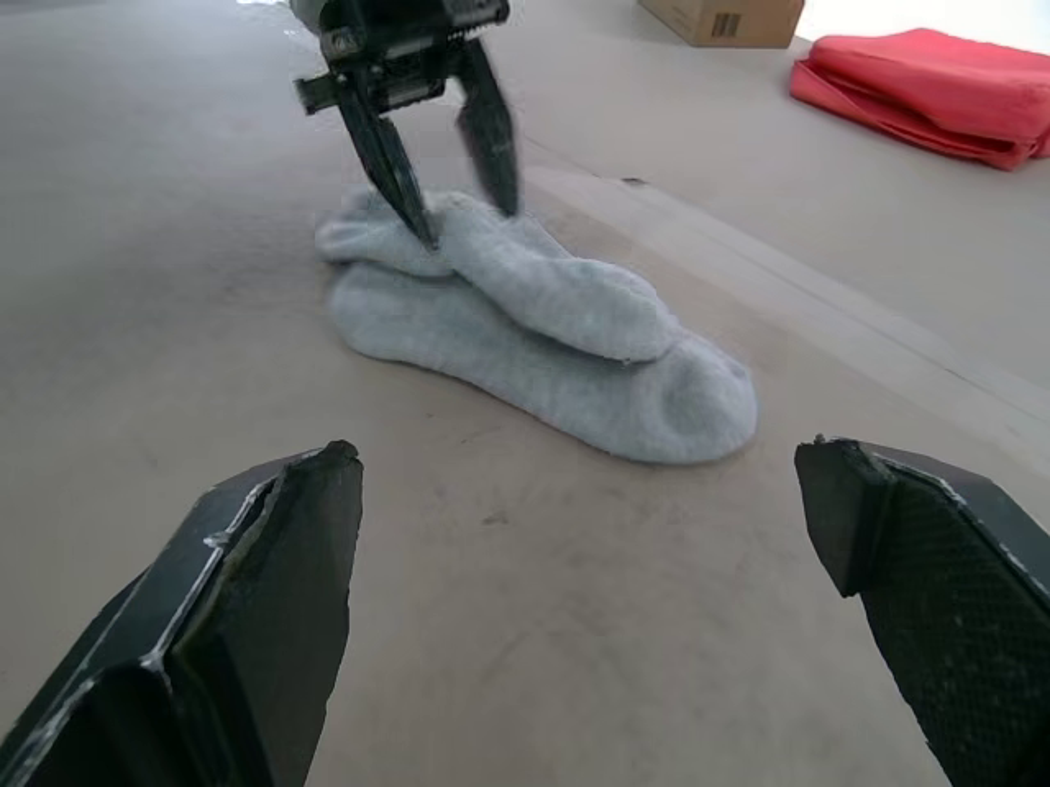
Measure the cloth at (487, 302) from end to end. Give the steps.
Actual size ≈ 21.9 cm
Opposite edges: (318, 235), (755, 410)
Size in pixels = √((755 − 318)² + (410 − 235)²) = 471 px
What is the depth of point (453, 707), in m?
0.171
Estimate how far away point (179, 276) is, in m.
0.292
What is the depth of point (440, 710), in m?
0.170
